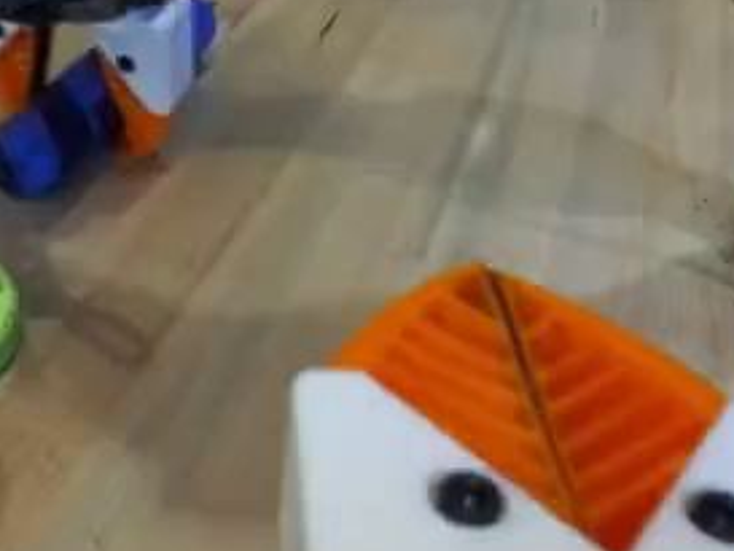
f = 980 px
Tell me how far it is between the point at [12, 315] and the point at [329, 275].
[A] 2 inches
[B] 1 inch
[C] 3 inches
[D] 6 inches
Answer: D
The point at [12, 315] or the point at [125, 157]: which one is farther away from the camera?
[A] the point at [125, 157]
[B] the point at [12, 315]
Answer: A
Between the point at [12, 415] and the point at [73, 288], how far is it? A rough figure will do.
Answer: 3 inches.
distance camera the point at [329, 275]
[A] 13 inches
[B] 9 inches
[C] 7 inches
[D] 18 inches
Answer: D
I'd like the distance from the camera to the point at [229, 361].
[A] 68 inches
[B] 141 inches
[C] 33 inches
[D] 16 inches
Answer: D
